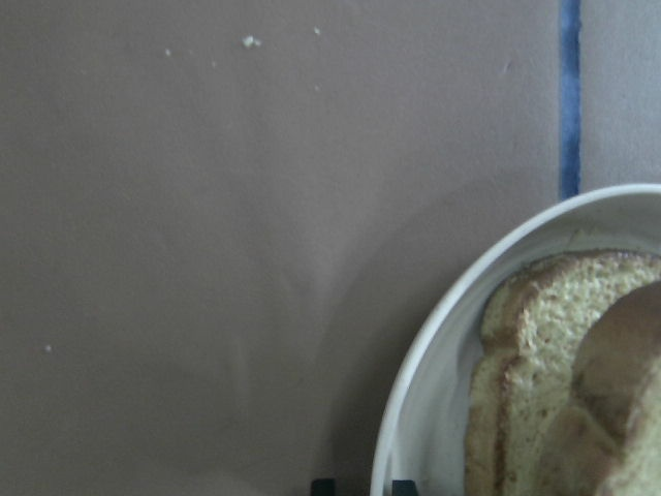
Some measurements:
Query: Farther one, pixel (53,467) or pixel (400,361)?
Result: pixel (400,361)
Query: Work out whether pixel (235,191) or pixel (517,107) is the more distant one.
Result: pixel (517,107)
Query: Please report the distance between the lens and pixel (122,191). Use mm. Just the number.
Result: 142
Query: Distance of pixel (323,234) from the lens (mm)? Just the number.
Result: 160
Query: What's the z-distance of pixel (77,384) from the camera (mm)? Just the number.
Result: 141
